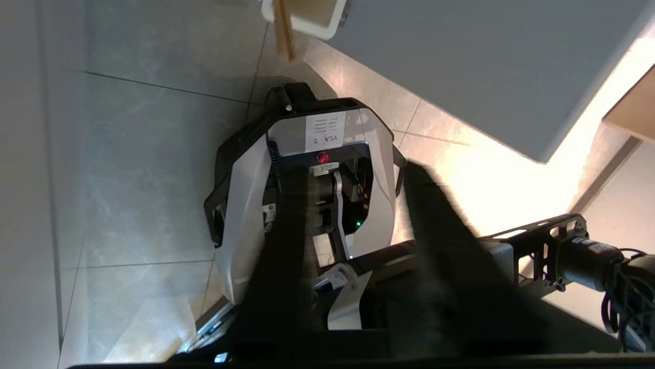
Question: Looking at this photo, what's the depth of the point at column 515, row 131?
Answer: 28.6 cm

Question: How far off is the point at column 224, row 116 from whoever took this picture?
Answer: 92.4 cm

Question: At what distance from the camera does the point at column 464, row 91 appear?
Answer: 32.8 cm

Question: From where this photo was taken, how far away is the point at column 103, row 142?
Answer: 84.5 cm

